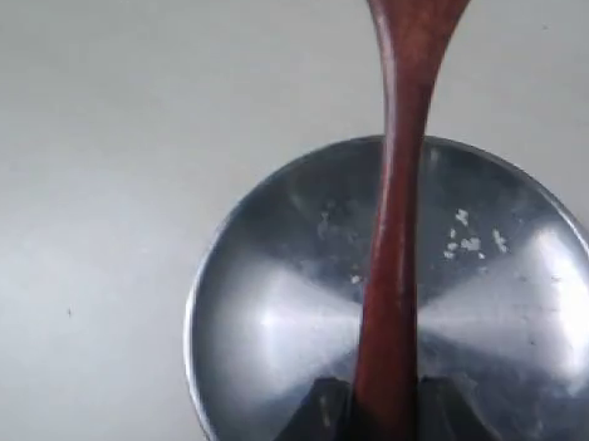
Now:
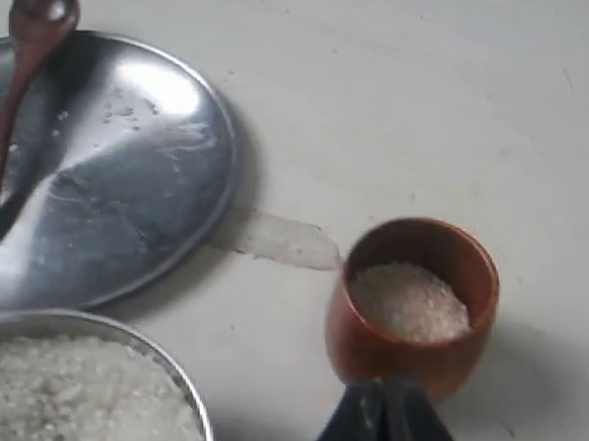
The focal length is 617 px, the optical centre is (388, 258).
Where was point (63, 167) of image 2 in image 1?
hidden
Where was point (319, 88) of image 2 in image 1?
out of view
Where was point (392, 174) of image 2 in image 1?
out of view
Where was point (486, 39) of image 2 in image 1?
out of view
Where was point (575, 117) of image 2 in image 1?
out of view
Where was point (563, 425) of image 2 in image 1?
out of view
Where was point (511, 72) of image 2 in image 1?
out of view
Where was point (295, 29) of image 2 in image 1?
out of view
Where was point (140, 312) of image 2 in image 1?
out of view
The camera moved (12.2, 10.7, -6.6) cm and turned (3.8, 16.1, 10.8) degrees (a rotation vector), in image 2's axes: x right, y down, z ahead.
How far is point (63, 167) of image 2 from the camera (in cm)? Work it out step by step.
Match in image 1: hidden, so can't triangulate
Depth by eye ≈ 36.2 cm
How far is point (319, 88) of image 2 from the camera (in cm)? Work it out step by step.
Match in image 1: out of view, so can't triangulate
Depth by eye ≈ 42.4 cm
